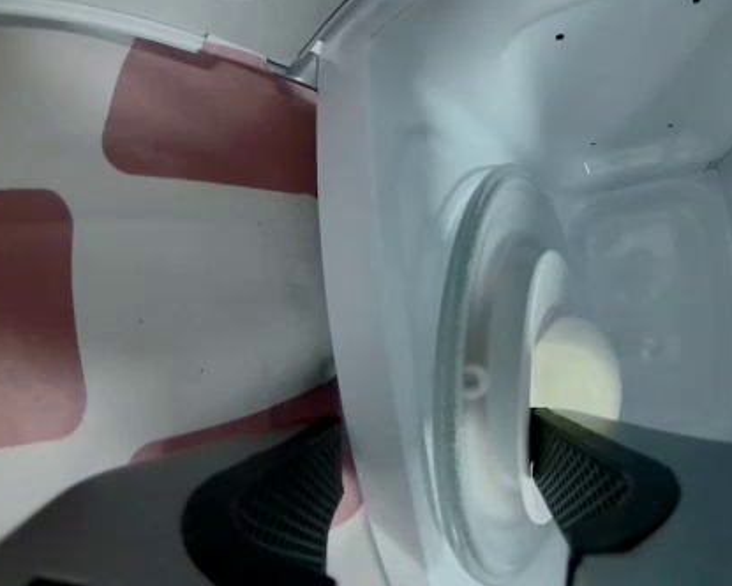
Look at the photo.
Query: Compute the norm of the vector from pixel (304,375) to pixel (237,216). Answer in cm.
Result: 6.1 cm.
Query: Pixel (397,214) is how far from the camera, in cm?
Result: 7.4 cm.
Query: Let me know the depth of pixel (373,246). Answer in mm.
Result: 70 mm.
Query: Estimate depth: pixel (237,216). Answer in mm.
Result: 90 mm.
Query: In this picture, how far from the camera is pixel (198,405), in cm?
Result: 7.6 cm.
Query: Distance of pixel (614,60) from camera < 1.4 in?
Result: Nope.
